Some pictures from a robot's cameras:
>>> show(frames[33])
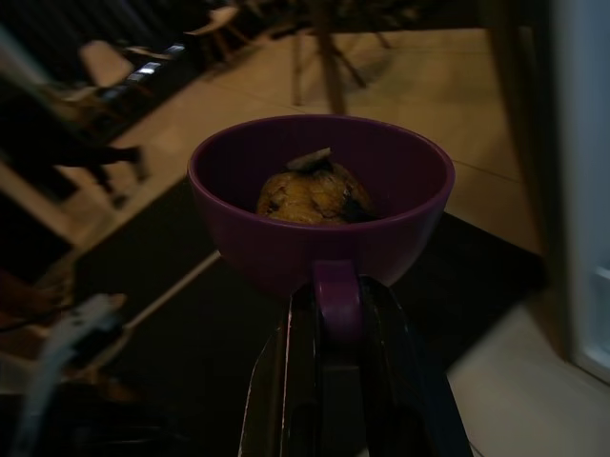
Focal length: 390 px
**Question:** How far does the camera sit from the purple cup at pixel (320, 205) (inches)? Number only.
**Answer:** 6.0

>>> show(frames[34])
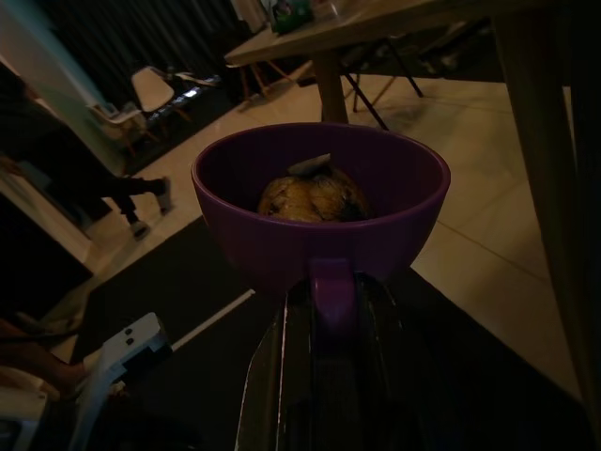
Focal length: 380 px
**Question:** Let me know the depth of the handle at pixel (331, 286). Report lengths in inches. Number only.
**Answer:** 3.7

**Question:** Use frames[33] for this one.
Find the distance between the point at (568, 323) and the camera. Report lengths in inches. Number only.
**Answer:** 23.6

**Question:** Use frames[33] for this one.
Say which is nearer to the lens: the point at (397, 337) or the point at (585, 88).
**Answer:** point at (397, 337)

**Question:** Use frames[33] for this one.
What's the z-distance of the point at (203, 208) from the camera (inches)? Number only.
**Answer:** 4.9

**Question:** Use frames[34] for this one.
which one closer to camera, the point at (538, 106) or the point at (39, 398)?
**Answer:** point at (39, 398)

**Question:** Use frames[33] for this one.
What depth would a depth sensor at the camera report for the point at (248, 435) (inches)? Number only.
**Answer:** 2.6

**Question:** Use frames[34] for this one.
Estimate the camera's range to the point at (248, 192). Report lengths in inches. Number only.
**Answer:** 7.4

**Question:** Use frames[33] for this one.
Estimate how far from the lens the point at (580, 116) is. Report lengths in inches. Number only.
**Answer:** 15.2

